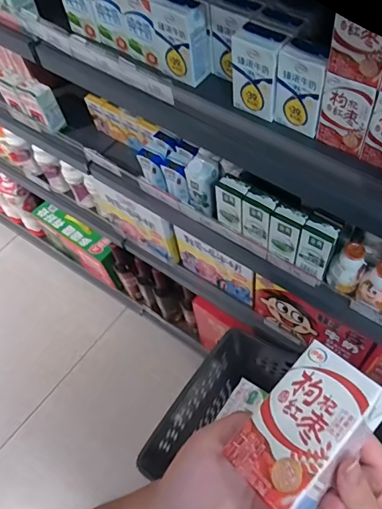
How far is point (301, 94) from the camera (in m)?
0.54
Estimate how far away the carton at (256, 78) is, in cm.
57.6
